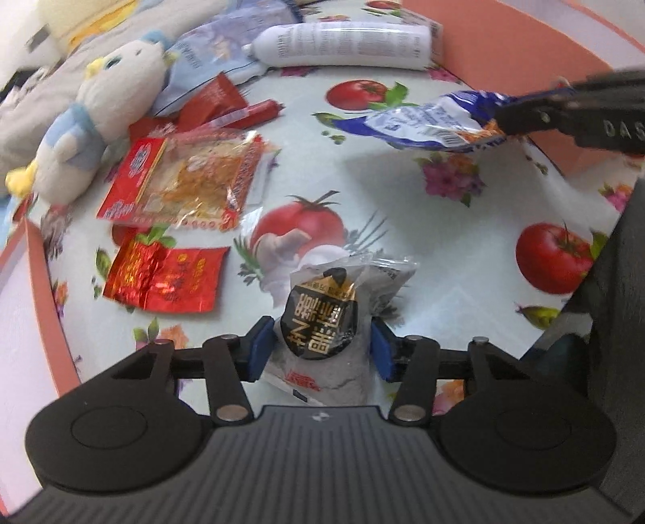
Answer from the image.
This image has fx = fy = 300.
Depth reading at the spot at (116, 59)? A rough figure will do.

The spot at (116, 59) appears at a camera distance of 22 cm.

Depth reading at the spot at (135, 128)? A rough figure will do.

The spot at (135, 128) appears at a camera distance of 27 cm.

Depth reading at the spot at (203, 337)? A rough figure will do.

The spot at (203, 337) appears at a camera distance of 18 cm.

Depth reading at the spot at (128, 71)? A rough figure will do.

The spot at (128, 71) appears at a camera distance of 23 cm.

